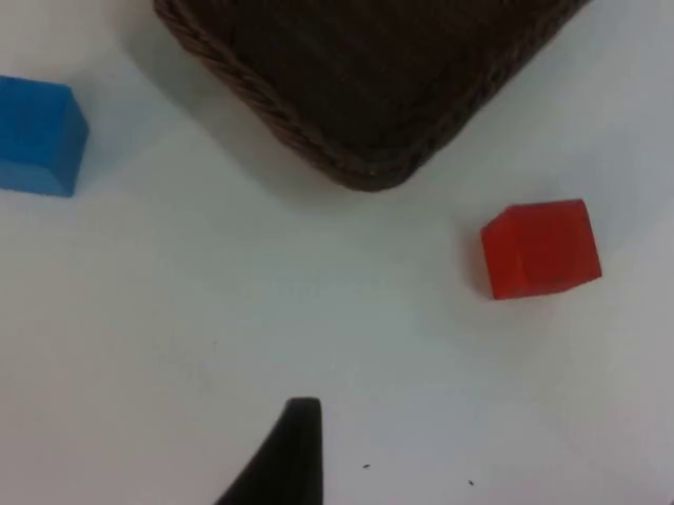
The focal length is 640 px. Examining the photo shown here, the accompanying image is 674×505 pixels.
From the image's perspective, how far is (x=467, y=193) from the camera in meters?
0.433

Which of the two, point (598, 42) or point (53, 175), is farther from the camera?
point (598, 42)

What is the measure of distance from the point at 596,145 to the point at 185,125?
28.2 centimetres

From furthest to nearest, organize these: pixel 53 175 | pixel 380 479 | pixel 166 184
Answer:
pixel 166 184
pixel 380 479
pixel 53 175

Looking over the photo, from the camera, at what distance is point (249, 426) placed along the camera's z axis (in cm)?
37.4

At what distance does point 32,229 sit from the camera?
1.256ft

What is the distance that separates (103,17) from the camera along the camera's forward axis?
16.72 inches

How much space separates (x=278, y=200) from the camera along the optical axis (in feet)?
1.349

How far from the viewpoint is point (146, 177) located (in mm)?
402

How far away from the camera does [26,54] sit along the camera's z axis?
1.345 feet

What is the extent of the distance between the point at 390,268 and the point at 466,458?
0.405ft

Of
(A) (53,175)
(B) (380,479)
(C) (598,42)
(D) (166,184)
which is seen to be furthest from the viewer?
(C) (598,42)

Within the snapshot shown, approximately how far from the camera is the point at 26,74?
40.6cm

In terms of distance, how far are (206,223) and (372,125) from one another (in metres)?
0.123

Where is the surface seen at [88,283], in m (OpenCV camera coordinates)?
(-0.147, 0.011, 0.380)

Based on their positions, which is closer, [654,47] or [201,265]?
[201,265]

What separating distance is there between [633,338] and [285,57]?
29.1 centimetres

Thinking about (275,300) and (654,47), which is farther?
(654,47)

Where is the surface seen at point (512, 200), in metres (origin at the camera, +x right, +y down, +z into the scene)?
(0.115, -0.043, 0.436)

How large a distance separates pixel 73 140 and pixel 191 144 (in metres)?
0.070

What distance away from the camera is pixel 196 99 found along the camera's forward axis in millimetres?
420

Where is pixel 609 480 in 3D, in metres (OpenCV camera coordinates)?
(0.164, 0.133, 0.399)

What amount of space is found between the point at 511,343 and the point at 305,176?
0.556 ft
